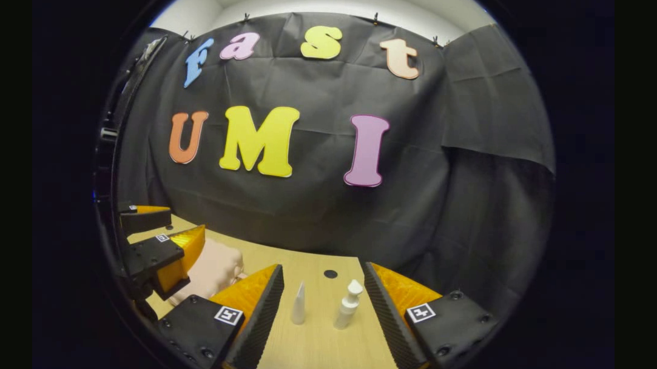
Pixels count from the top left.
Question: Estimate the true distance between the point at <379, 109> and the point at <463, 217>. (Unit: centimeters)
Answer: They're about 66.6 centimetres apart.

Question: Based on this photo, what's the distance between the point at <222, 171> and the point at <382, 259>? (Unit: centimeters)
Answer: The distance is about 91.4 centimetres.

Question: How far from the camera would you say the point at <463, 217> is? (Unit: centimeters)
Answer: Maybe 75.1 centimetres.

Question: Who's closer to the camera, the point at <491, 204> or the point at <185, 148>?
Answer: The point at <491, 204> is nearer.

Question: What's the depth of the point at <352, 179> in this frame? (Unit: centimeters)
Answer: Looks like 82.8 centimetres.

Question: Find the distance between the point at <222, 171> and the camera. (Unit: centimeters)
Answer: 84.9 centimetres or so.

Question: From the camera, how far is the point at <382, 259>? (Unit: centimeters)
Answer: 89.6 centimetres or so.

